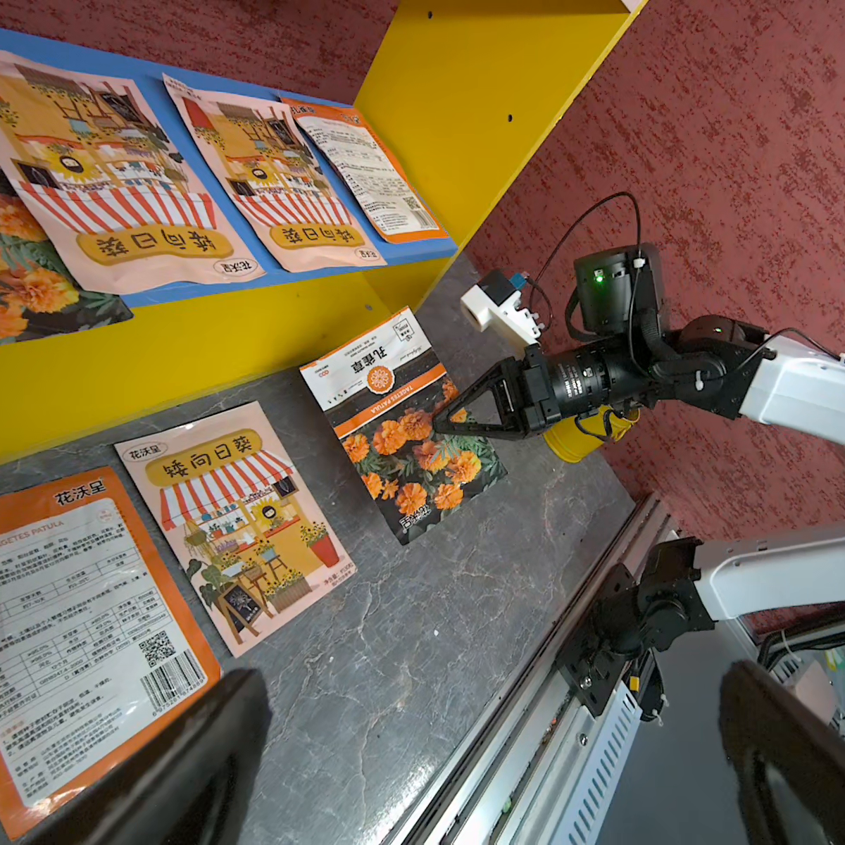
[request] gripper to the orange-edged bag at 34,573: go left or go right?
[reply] Left.
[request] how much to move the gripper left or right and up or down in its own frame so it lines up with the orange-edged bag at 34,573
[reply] 280 mm to the left, 122 mm down.
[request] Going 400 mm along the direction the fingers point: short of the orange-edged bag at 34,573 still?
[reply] No.
